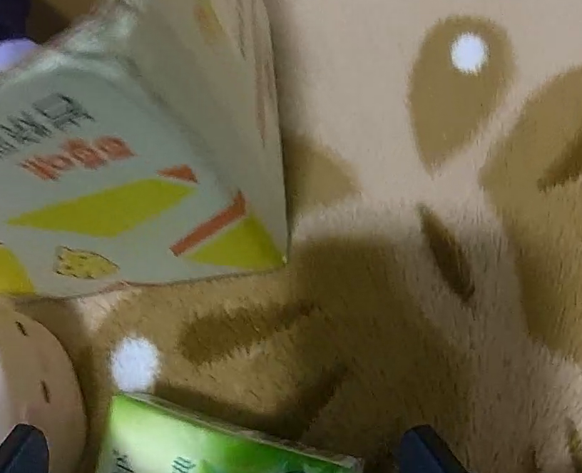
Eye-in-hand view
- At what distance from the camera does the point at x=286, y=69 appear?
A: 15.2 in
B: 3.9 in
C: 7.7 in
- C
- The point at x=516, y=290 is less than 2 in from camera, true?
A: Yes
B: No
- B
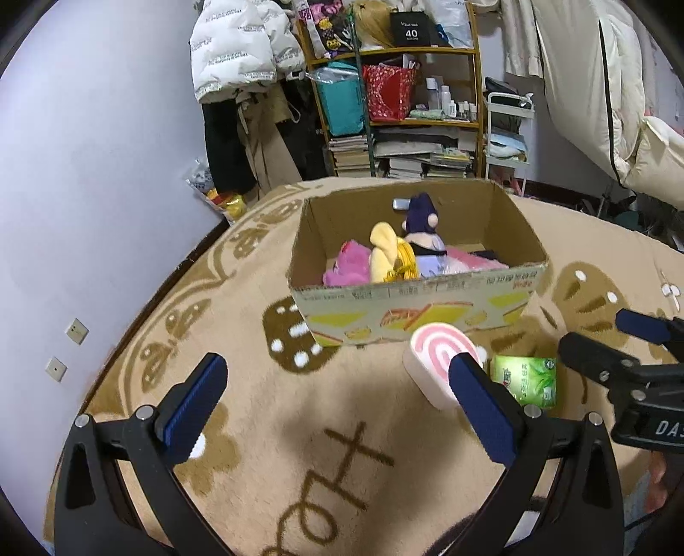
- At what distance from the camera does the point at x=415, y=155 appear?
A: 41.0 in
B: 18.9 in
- A
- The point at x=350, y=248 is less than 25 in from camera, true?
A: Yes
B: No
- A
